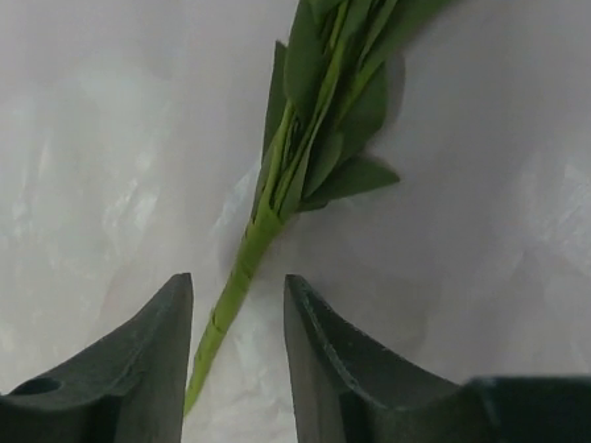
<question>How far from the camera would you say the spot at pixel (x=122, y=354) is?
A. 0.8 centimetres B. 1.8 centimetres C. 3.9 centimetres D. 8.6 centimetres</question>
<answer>D</answer>
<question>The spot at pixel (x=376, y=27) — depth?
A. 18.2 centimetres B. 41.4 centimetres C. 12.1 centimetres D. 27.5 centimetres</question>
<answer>C</answer>
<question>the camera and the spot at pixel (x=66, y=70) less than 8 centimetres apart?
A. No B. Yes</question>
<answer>A</answer>
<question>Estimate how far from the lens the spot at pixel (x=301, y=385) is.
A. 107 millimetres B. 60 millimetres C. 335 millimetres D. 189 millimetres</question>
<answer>A</answer>
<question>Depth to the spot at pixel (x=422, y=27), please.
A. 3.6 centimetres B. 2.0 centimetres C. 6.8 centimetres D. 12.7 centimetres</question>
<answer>D</answer>
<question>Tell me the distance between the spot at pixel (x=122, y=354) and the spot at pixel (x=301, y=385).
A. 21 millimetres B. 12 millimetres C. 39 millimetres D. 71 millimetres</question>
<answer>C</answer>
